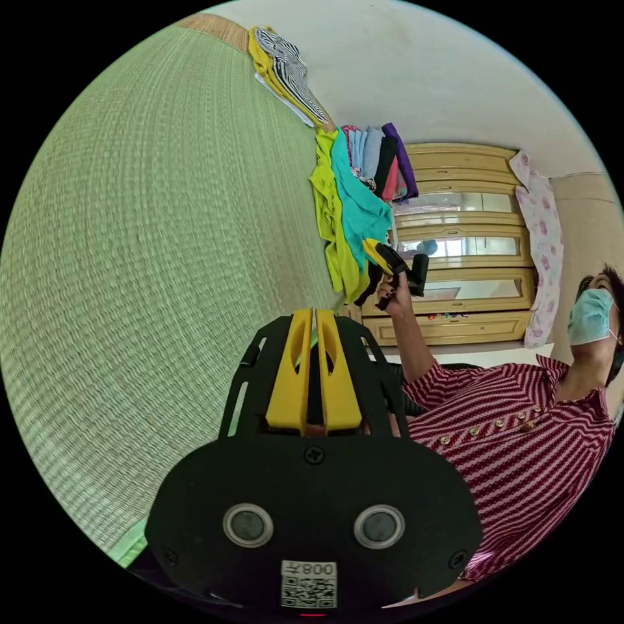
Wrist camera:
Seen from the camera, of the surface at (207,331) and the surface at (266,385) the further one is the surface at (207,331).
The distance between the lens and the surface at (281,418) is 6 cm.
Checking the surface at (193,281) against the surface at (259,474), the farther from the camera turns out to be the surface at (193,281).
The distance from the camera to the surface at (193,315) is 14 cm.
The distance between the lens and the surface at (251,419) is 6 cm.
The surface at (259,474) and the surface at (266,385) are 4 cm apart.
